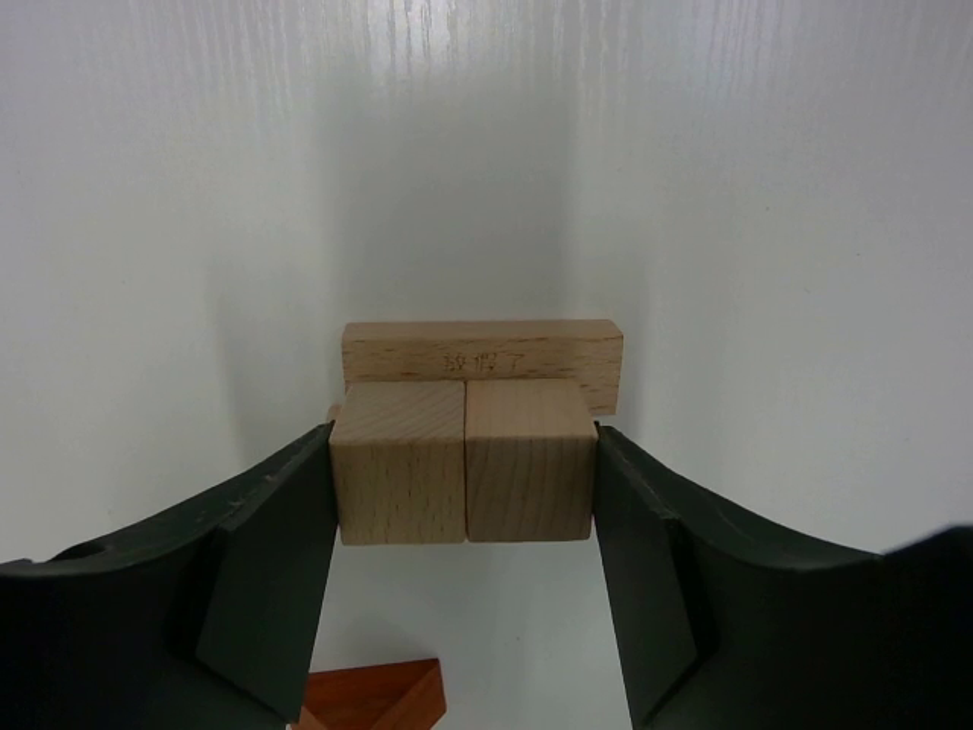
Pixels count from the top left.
Is the cube-like block @ (532,437) currently to the left of your hand? Yes or no?
no

Does the distance from the fingertips to the pale tan plank @ (579,350), in a straight line, come to at most 8 cm? Yes or no?
yes

